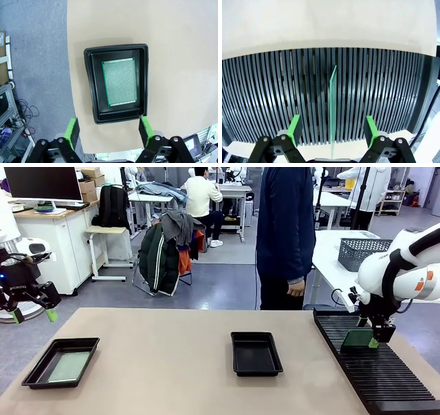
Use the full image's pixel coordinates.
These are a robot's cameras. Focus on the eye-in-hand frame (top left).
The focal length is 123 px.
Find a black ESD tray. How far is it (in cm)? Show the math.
Position in the image: (90, 84)
Edges: (89, 86), (147, 80)
Size in pixels = √((147 - 89)² + (86 - 80)²) = 58 px
True size ≈ 13.1 cm
Depth = focal length · true size / size in pixels = 123 · 13.1 / 58 = 27.8 cm
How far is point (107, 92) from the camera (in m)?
0.30
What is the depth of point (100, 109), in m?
0.32
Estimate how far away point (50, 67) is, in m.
1.11
